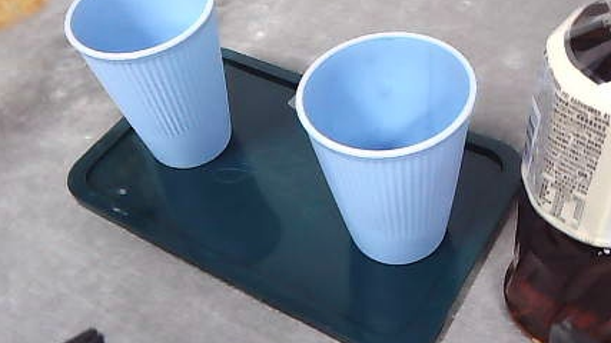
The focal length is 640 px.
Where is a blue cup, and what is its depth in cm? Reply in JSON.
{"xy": [140, 25], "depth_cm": 39.6}
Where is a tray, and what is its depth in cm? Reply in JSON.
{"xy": [252, 216], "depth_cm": 39.1}
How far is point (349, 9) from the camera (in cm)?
50.8
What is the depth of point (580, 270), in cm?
26.3
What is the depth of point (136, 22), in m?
0.394
